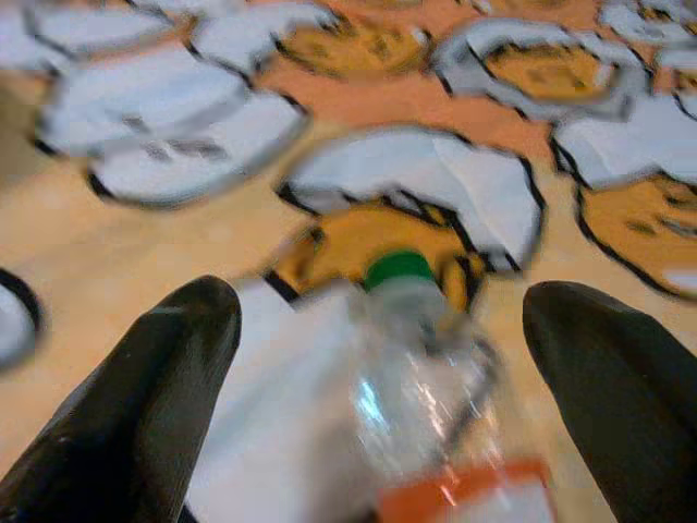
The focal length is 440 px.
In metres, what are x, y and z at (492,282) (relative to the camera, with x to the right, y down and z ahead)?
(0.064, 0.010, 0.192)

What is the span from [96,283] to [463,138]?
0.214 metres

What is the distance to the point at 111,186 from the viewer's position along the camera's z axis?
0.731ft

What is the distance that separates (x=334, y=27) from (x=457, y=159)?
0.213 meters

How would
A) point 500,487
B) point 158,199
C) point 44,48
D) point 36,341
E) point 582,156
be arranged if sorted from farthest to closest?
point 44,48 → point 582,156 → point 158,199 → point 36,341 → point 500,487

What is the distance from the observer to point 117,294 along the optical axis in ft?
0.591

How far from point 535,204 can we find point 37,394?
0.767 ft

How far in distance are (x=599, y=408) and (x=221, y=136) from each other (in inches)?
9.37

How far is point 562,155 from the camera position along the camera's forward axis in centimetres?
26.7

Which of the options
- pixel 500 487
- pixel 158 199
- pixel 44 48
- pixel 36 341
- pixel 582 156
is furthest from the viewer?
pixel 44 48

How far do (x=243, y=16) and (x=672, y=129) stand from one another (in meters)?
0.354

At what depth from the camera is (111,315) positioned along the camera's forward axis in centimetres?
17.4

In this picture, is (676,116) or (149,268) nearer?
(149,268)

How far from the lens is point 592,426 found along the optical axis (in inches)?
3.10

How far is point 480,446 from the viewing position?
0.468ft

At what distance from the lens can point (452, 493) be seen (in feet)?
0.432

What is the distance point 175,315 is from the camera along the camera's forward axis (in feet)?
0.254

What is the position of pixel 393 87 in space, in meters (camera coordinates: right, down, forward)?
(0.034, -0.125, 0.316)

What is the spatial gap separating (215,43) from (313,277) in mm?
262

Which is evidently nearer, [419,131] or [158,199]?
[158,199]

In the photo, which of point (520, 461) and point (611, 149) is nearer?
point (520, 461)

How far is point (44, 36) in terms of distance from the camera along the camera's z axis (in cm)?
34.5

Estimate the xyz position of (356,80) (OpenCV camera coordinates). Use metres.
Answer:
(0.007, -0.132, 0.322)
